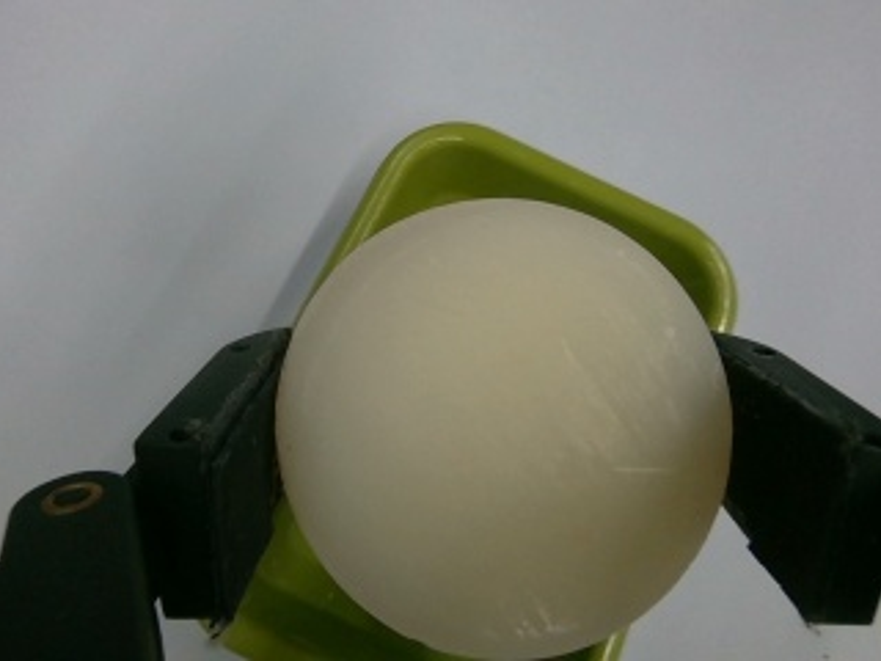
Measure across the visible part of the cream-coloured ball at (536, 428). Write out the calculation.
True span ≈ 6.2 cm
Edge pixels: (279, 428), (730, 428)
Span in the image = 730 - 279 = 451 px
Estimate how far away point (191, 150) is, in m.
0.180
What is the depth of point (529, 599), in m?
0.075
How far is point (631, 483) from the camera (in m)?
0.075
